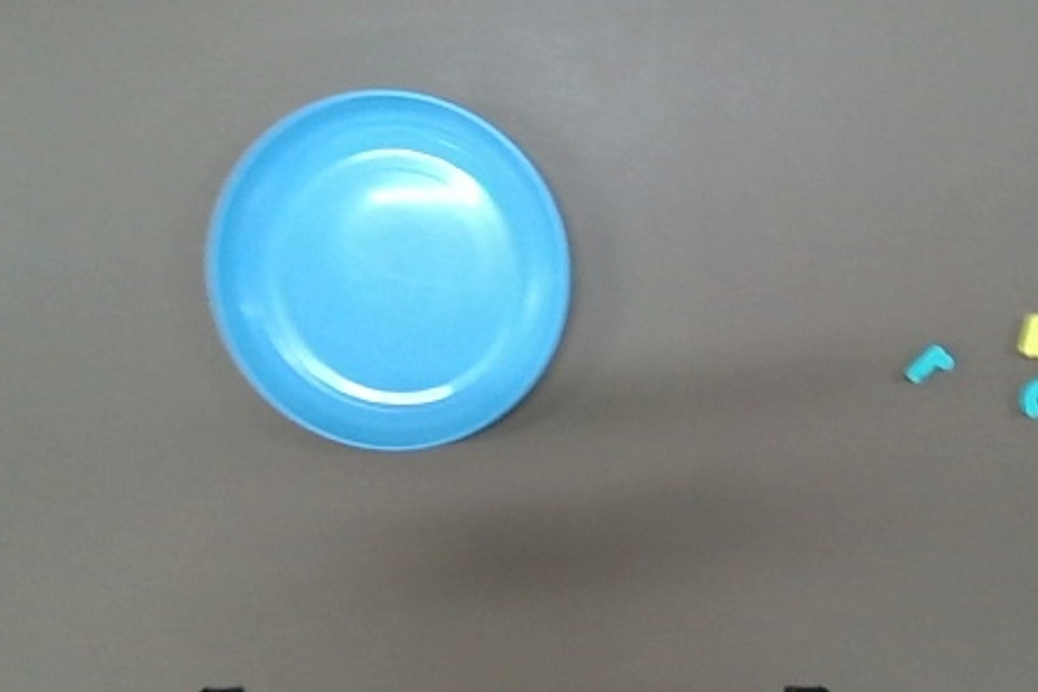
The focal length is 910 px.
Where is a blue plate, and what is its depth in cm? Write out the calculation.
Pixel: (389, 267)
Edges: (206, 271), (569, 271)
Span in pixels = 569 − 206 = 363 px
Actual span ≈ 20.0 cm
Distance from the camera = focal length × actual span / span in pixels = 910 × 20.0 / 363 = 50.1 cm
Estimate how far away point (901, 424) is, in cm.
53.6
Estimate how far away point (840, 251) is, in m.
0.520
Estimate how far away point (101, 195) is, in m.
0.516
